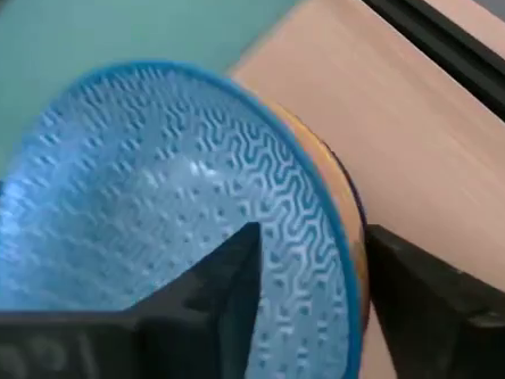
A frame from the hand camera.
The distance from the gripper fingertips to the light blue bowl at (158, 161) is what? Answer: 0.056 m
